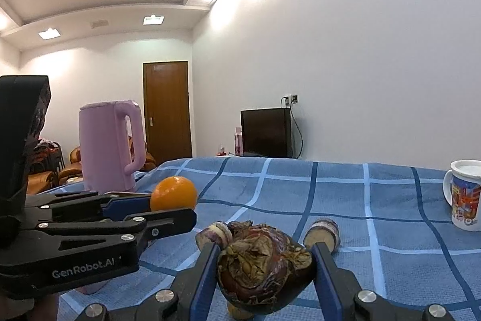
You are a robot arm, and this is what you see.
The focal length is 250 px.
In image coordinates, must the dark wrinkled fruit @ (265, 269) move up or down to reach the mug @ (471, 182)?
up

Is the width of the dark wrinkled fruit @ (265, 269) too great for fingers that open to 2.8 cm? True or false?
true

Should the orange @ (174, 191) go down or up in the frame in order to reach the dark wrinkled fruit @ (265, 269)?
down

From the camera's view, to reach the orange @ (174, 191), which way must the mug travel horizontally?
left

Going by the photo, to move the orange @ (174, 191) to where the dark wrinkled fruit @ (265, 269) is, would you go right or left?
right

